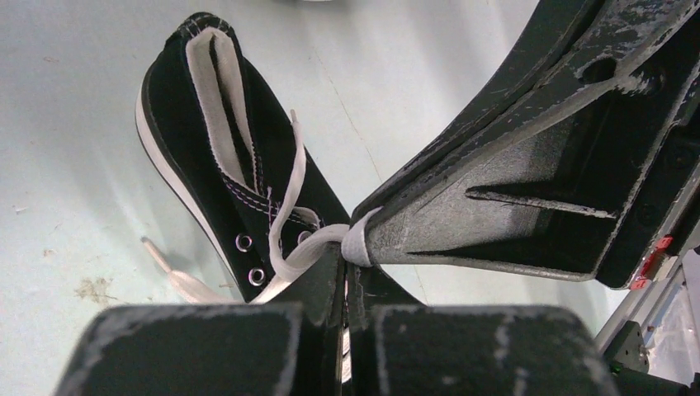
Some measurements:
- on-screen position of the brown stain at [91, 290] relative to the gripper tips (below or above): Below
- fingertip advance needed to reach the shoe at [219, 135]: 25 mm
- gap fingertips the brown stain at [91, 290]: 114 mm
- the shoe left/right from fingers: Left 49 mm
